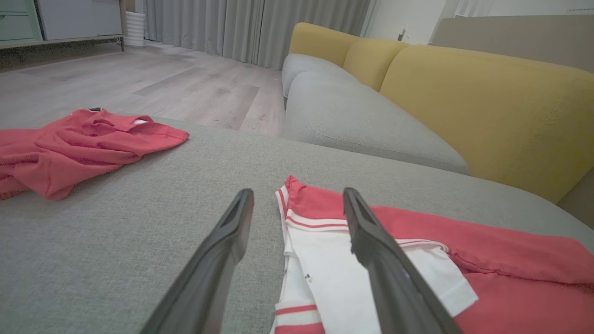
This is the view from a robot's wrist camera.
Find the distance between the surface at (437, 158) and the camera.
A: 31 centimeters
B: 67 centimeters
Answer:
B
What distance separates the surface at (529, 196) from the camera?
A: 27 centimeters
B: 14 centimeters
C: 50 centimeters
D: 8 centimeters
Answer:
C
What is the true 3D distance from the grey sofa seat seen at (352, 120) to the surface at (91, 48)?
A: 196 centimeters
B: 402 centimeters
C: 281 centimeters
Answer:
C
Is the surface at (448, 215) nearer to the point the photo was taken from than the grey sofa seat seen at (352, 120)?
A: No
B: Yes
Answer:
B
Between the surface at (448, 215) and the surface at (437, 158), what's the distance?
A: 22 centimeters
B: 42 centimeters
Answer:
B
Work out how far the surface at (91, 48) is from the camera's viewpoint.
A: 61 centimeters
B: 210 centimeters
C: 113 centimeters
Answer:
B
